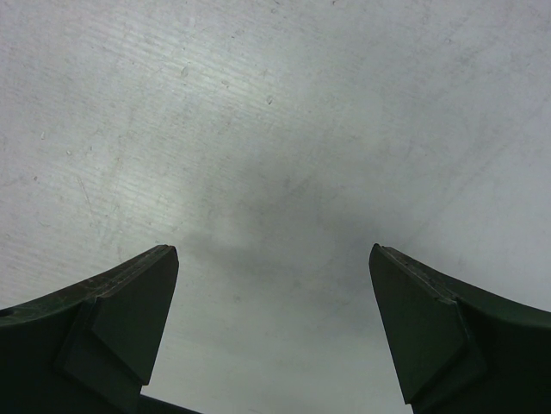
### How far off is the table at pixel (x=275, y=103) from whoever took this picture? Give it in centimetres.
21 cm

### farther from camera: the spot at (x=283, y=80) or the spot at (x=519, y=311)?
The spot at (x=283, y=80)

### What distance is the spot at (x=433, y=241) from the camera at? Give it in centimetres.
23 cm

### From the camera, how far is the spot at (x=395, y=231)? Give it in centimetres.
23 cm

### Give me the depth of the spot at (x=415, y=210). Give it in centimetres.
22 cm

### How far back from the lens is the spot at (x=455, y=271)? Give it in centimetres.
23 cm

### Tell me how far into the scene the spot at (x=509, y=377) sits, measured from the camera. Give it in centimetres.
6 cm

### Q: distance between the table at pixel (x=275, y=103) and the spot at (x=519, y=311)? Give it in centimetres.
17 cm

